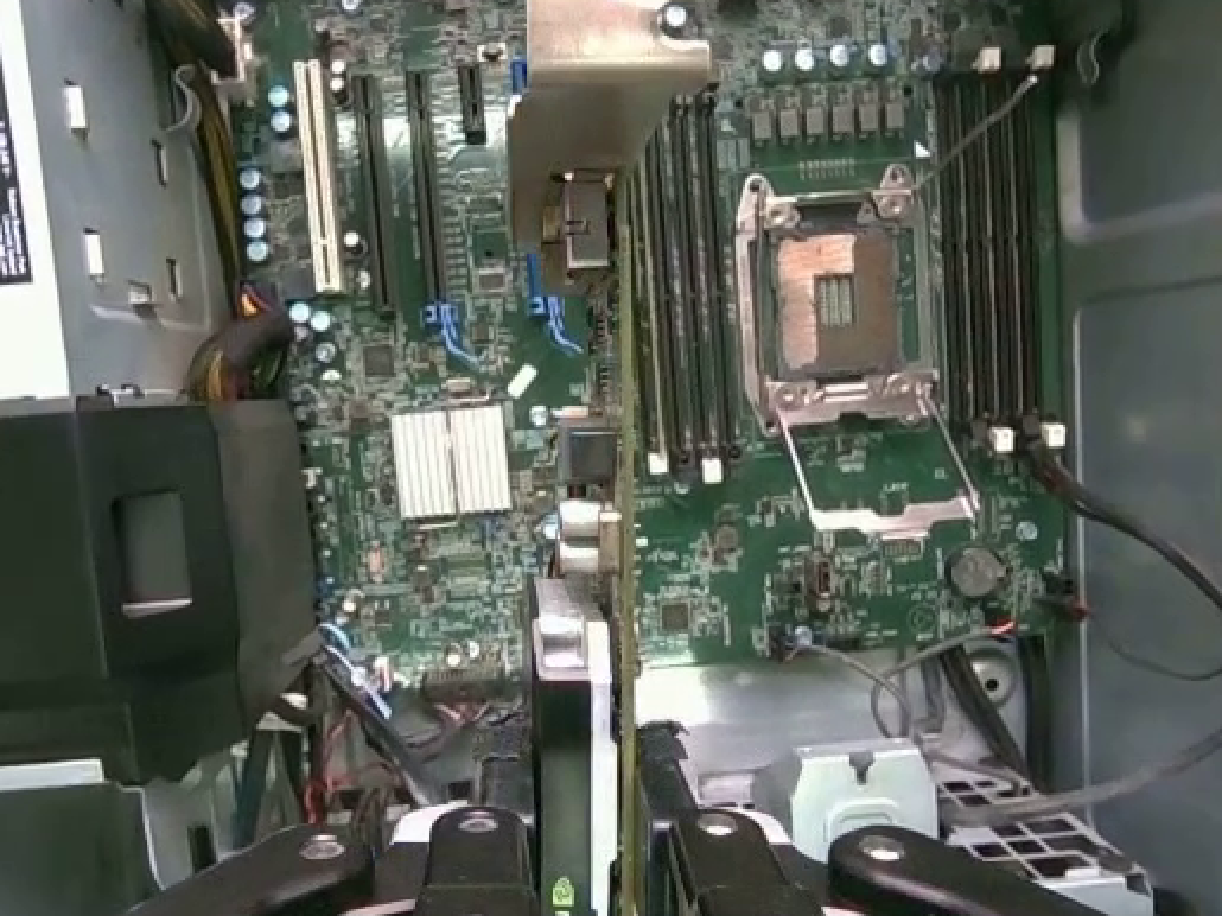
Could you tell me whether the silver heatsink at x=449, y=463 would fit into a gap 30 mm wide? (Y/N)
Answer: N
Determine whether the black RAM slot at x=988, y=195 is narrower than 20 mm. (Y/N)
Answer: N
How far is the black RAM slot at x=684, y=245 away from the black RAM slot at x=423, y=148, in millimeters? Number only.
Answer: 109
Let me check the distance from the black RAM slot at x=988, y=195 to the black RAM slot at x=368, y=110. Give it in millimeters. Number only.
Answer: 246
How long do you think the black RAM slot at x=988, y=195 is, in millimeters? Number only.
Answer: 134
